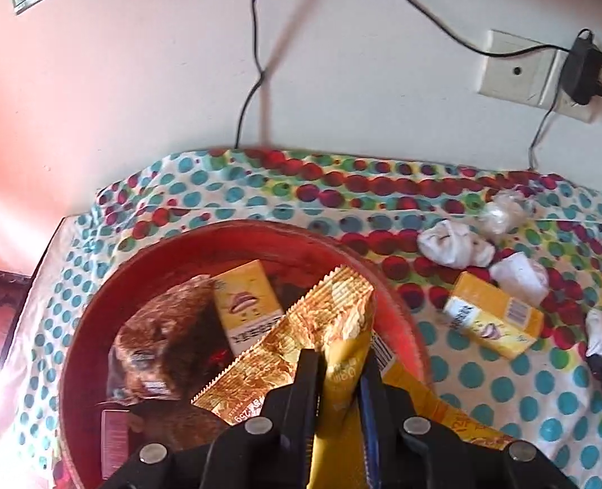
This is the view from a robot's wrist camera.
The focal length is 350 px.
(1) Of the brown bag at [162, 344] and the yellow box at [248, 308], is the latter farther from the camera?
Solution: yes
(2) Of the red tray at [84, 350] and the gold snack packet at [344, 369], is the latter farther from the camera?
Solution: no
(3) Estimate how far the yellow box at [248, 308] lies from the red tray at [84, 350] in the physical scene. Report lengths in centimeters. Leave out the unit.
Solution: 17
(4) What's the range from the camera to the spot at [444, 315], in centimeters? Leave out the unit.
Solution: 30
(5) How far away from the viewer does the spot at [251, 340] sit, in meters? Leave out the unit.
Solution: 0.27
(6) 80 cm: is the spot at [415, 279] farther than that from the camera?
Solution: no
